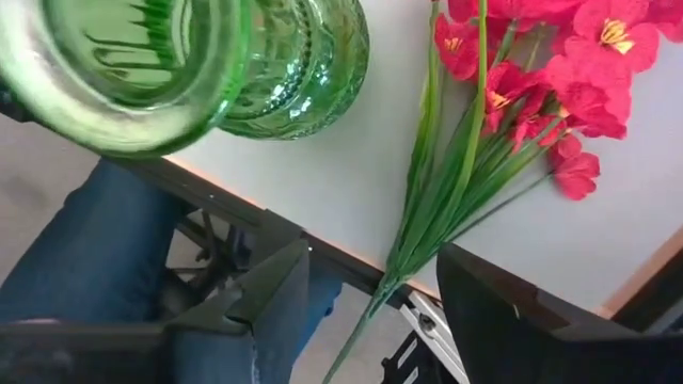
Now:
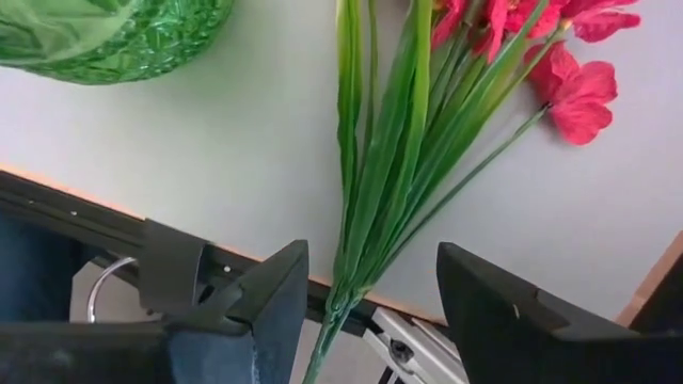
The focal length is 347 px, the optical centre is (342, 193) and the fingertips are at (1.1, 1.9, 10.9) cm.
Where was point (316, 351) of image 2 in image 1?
[365, 315]
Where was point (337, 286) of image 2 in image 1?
[389, 272]
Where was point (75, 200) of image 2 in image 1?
[217, 189]
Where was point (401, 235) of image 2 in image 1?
[441, 242]
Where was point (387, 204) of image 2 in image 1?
[435, 223]
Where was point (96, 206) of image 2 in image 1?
[232, 196]
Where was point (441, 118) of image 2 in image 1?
[478, 175]
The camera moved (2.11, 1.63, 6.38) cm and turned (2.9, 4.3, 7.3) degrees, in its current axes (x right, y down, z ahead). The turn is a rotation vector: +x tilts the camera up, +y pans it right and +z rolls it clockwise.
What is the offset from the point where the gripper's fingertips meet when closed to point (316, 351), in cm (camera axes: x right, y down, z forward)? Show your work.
In image 1: (365, 315)
Lens distortion: small
Corrected for the turn = (365, 315) rotated by (-2.9, -4.3, -7.3) degrees = (356, 332)
Shift in x = 356 - 316 = 40 px
Pixels from centre = 356 - 342 = 14 px
Depth = (focal length * move right - pixels from centre * move ahead) / shift = (347 * 2.11 - 14 * 6.38) / 40 = (732.17 - 89.32) / 40 = 642.85 / 40 = 16.1 cm
Right of the camera = (x - centre x) * depth / focal length = (316 - 342) * 16.1 / 347 = -1.2 cm
Down from the camera = (y - centre y) * depth / focal length = (351 - 193) * 16.1 / 347 = 7.3 cm
From the fingertips = (right, down, depth) - fingertips = (-1.2, 7.3, 16.1) - (1.1, 1.9, 10.9) = (-2.3, 5.4, 5.2) cm
Between the fingers? no
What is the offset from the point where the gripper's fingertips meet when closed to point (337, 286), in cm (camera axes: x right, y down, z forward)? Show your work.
In image 1: (389, 272)
Lens distortion: small
Corrected for the turn = (389, 272) rotated by (-2.9, -4.3, -7.3) degrees = (374, 285)
Shift in x = 374 - 337 = 37 px
Pixels from centre = 374 - 342 = 32 px
Depth = (focal length * move right - pixels from centre * move ahead) / shift = (347 * 2.11 - 32 * 6.38) / 37 = (732.17 - 204.16) / 37 = 528.01 / 37 = 14.3 cm
Right of the camera = (x - centre x) * depth / focal length = (337 - 342) * 14.3 / 347 = -0.2 cm
Down from the camera = (y - centre y) * depth / focal length = (286 - 193) * 14.3 / 347 = 3.8 cm
From the fingertips = (right, down, depth) - fingertips = (-0.2, 3.8, 14.3) - (1.1, 1.9, 10.9) = (-1.3, 1.9, 3.4) cm
Between the fingers? no
